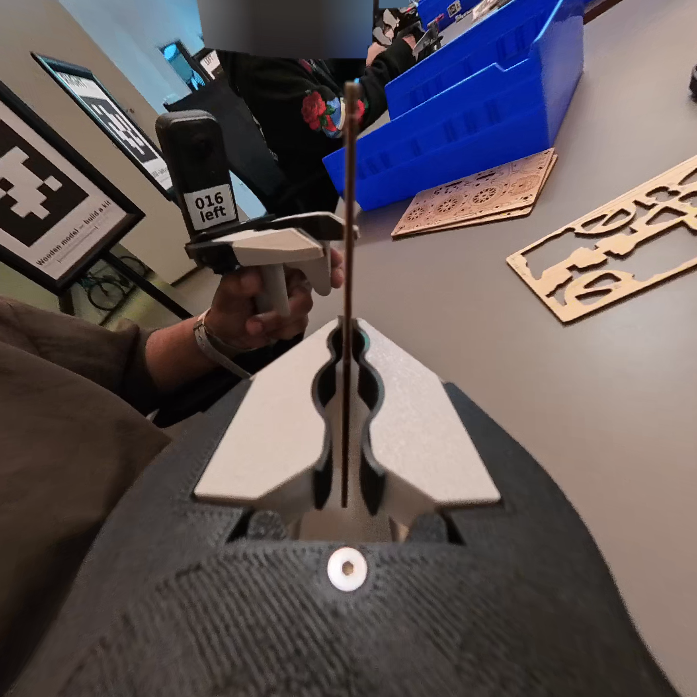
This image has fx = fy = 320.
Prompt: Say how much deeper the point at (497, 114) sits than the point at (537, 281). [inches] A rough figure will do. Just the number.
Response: 3

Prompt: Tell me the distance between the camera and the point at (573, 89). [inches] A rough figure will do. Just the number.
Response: 15

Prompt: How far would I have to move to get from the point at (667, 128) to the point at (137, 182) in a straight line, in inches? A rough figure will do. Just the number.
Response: 180

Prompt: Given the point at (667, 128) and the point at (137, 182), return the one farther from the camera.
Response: point at (137, 182)

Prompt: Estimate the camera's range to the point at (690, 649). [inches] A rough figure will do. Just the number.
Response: 4

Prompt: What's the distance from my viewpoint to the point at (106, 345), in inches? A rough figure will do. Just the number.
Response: 15

